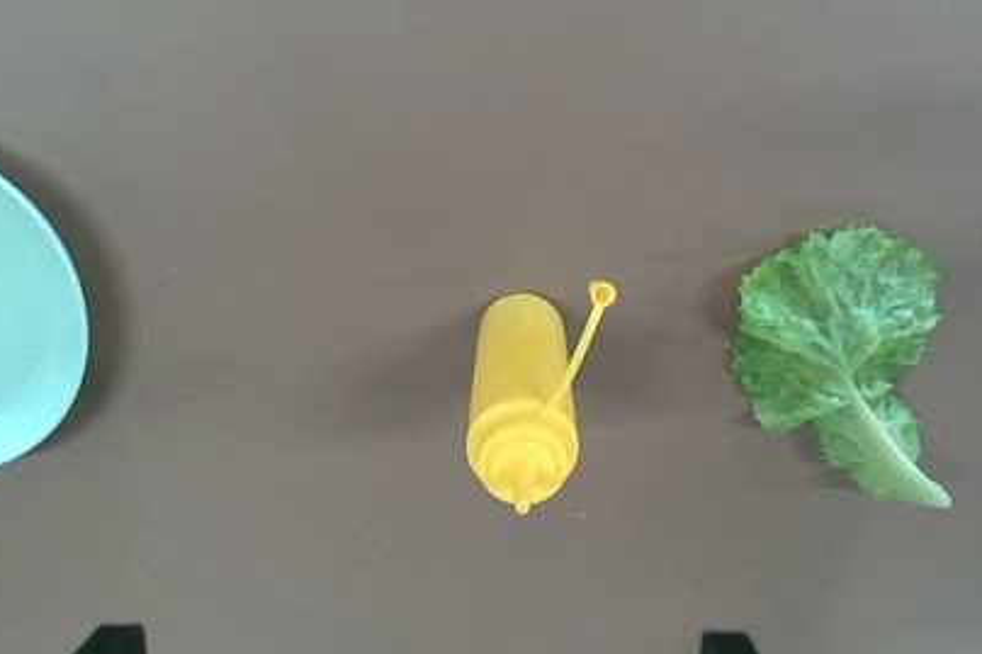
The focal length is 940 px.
Question: On a round trip from its current spot to the lettuce leaf and back, does the gripper's return leg head left in the camera view?
Answer: Yes

Question: Gripper shoves the lettuce leaf sideways, camera view: which way does it go, right or left?
Answer: Right

Question: Suppose you tipped the photo onto its side so its top edge faced right. Which of the lettuce leaf or the yellow squeeze bottle located at (523, 438) would sit nearer the left edge?
Answer: The yellow squeeze bottle

